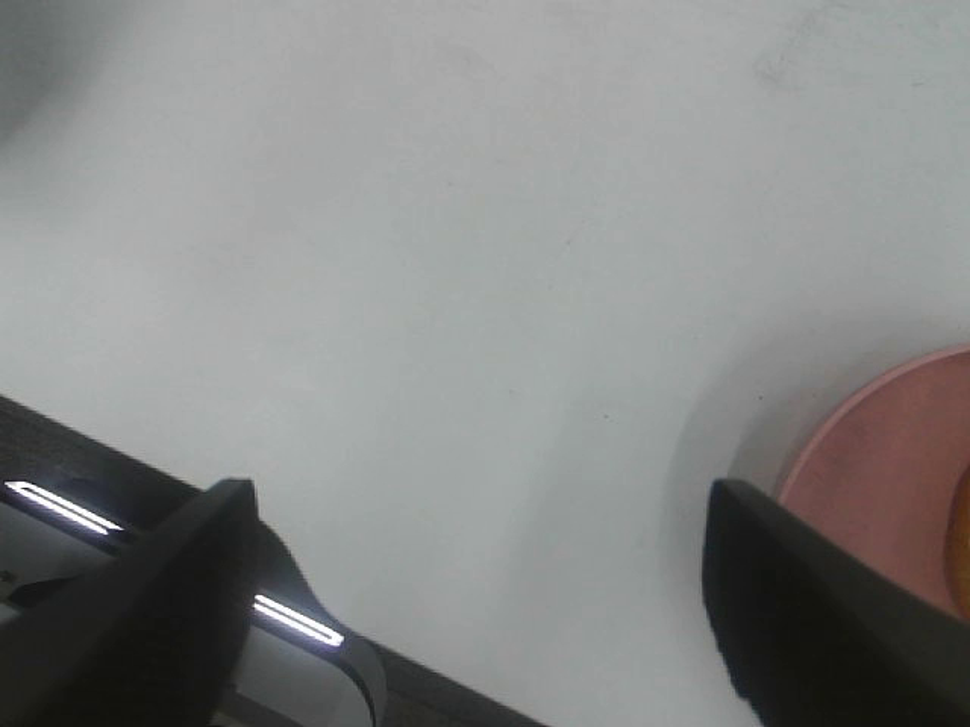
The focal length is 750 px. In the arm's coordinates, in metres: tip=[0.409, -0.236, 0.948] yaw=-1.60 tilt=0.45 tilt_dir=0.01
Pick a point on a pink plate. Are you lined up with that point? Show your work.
Pink plate: at (873, 480)
Going straight down, the gripper lands at: (482, 450)
Error right in the picture ≈ 0.159 m
Error up in the picture ≈ -0.011 m
Picture right, in the arm's axes = (cos(yaw), sin(yaw)) = (cos(-1.60), sin(-1.60)) = (-0.029, -1.000)
Picture up, in the arm's axes = (-sin(yaw), cos(yaw)) = (1.000, -0.029)
Move = error right × picture right + error up × picture up = 0.159 × (-0.029, -1.000) + (-0.011) × (1.000, -0.029) = (-0.016, -0.159) m
Target = tip + move = (0.409, -0.236) + (-0.016, -0.159) = (0.393, -0.395) m
Distance to move = √((-0.016)² + (-0.159)²) = 0.160 m
Lined up (within 0.02 m)? 0.160 ≥ 0.02, so no
